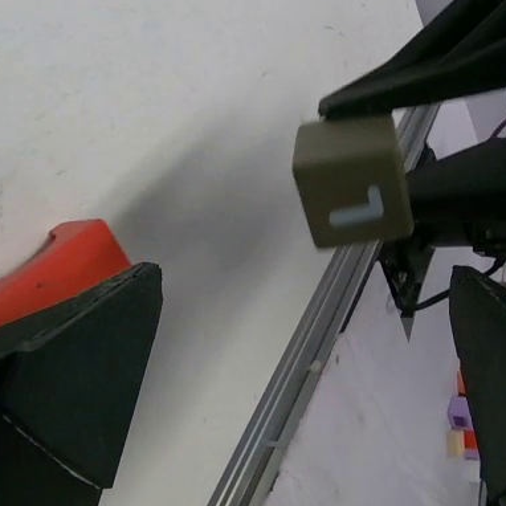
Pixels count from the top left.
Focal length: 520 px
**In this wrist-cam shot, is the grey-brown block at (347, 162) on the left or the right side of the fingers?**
right

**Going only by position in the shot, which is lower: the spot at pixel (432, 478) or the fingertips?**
the spot at pixel (432, 478)

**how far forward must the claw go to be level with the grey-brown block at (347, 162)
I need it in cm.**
1.7

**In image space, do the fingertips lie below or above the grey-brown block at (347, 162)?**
below

